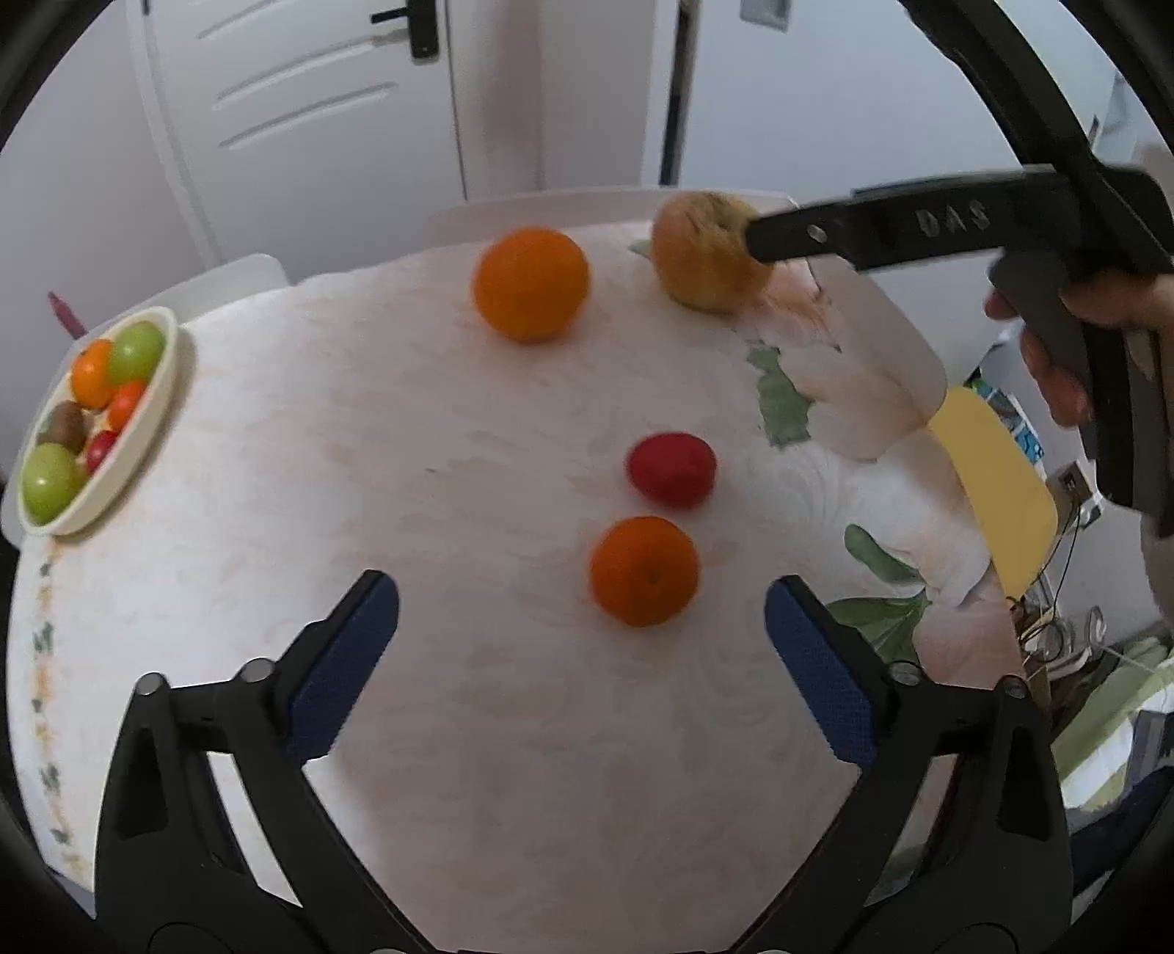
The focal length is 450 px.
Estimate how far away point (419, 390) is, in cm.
21.0
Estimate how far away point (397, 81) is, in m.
0.700
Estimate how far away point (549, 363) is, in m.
0.221
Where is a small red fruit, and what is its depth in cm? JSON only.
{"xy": [670, 468], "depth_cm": 16.2}
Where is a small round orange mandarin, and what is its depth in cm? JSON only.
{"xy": [646, 568], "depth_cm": 13.3}
